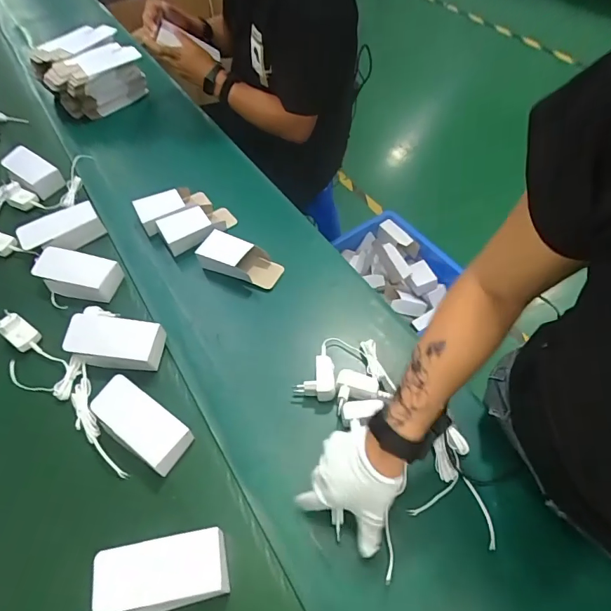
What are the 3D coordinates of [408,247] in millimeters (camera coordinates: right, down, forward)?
(316, -179, 1315)

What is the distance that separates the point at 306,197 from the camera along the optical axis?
1359 mm

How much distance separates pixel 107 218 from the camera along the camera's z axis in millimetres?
872

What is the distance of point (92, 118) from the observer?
3.653 ft

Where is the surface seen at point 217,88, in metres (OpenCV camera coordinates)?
(-0.205, -0.506, 0.987)

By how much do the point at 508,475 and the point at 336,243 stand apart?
2.874 feet

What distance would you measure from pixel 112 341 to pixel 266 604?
1.386 ft

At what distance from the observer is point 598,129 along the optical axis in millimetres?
218

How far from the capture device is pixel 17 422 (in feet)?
2.262

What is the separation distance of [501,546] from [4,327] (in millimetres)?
795

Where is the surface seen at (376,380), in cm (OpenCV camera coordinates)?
(10.1, 10.7, 61.5)

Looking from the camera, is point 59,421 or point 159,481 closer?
point 159,481

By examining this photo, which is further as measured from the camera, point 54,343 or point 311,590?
point 54,343

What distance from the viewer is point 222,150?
976mm

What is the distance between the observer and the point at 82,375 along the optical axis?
67.1 cm

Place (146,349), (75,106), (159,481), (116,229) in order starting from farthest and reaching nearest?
(75,106), (116,229), (146,349), (159,481)

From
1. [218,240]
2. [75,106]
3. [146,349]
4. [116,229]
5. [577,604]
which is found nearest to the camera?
[577,604]

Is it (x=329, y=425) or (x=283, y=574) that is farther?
(x=329, y=425)

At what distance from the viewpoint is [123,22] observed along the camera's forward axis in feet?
4.858

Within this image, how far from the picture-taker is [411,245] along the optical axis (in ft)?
4.318

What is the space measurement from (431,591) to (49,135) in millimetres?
1314

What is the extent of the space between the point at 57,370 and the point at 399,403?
1.823 ft

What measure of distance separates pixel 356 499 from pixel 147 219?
62.3 centimetres
